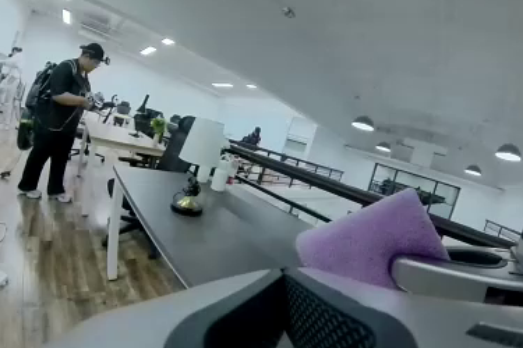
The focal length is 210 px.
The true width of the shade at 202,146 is 12.8 centimeters.
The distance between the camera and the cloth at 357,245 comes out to 16.3 centimeters.
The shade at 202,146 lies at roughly 72.8 centimeters from the camera.
